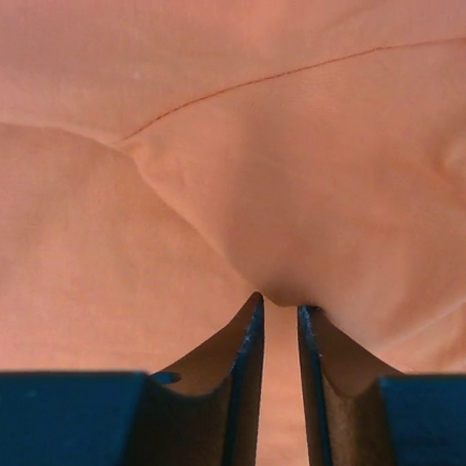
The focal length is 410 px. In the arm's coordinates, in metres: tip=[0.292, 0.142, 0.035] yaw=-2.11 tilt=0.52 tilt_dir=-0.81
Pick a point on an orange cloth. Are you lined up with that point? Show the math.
Orange cloth: at (383, 163)
Going straight down, the gripper lands at: (277, 295)
Gap right in the picture ≈ 0.038 m
Gap up in the picture ≈ 0.050 m
Picture right, in the arm's axes = (cos(yaw), sin(yaw)) = (cos(-2.11), sin(-2.11)) = (-0.513, -0.858)
Picture up, in the arm's axes = (-sin(yaw), cos(yaw)) = (0.858, -0.513)
Move = gap right × picture right + gap up × picture up = 0.038 × (-0.513, -0.858) + 0.050 × (0.858, -0.513) = (0.023, -0.058) m
Goal = tip + move = (0.292, 0.142) + (0.023, -0.058) = (0.315, 0.084) m
Length of the move = √(0.023² + (-0.058)²) = 0.062 m
Lined up (within 0.02 m)? 0.062 ≥ 0.02, so no
